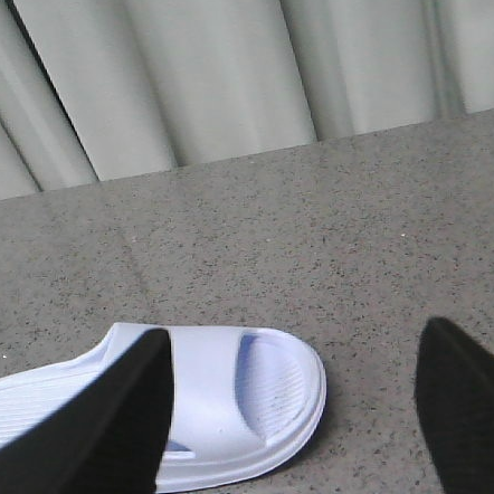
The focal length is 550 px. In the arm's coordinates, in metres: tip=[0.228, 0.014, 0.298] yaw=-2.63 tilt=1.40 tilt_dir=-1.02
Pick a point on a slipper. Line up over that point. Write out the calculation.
Slipper: pixel (216, 393)
Spot straight below the gripper: below the picture
Gap right in the picture ~ -0.076 m
Gap up in the picture ~ 0.122 m
Picture right, in the arm's axes = (cos(yaw), sin(yaw)) = (cos(-2.63), sin(-2.63)) = (-0.872, -0.490)
Picture up, in the arm's axes = (-sin(yaw), cos(yaw)) = (0.490, -0.872)
Move = gap right * picture right + gap up * picture up = -0.076 * (-0.872, -0.490) + 0.122 * (0.490, -0.872) = (0.126, -0.069) m
Goal = tip + move = (0.228, 0.014) + (0.126, -0.069) = (0.354, -0.055) m
Length of the move = sqrt(0.126**2 + (-0.069)**2) = 0.144 m
Lined up already (within 0.02 m)? 0.144 >= 0.02, so no
